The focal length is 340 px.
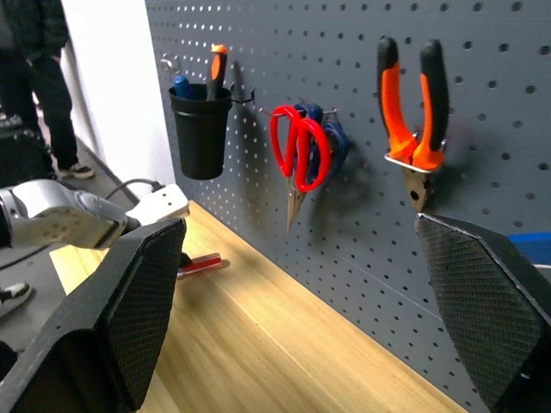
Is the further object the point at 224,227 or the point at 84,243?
the point at 224,227

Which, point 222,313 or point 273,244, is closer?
point 222,313

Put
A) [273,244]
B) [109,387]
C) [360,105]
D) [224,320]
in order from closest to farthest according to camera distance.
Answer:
[109,387], [360,105], [224,320], [273,244]

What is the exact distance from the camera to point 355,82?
329 millimetres

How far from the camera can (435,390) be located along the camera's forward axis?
37.4 cm

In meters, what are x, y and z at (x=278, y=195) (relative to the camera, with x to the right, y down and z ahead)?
(0.013, -0.017, 0.507)

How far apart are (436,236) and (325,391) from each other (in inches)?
13.86

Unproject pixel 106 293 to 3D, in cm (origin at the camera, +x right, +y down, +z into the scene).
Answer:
(-3.1, 1.6, 6.3)

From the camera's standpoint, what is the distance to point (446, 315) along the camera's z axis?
88mm

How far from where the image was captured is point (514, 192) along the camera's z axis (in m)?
0.25

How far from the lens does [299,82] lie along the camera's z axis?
0.39 meters

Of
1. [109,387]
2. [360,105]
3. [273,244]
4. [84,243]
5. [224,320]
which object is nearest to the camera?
[109,387]

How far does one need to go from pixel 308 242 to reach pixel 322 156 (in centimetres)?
19.3

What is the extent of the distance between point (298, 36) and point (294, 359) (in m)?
0.38

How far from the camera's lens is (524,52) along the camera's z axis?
221 millimetres

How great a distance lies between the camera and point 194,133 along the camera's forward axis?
1.443ft

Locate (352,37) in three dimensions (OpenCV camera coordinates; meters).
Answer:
(0.078, -0.161, 0.315)

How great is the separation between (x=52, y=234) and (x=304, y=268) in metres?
0.34

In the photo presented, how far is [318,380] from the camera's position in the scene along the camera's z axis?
0.39 m

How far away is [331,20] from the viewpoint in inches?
12.78

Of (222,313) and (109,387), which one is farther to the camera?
(222,313)

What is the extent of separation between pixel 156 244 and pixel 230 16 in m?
0.44

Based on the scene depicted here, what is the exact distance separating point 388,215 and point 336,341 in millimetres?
187
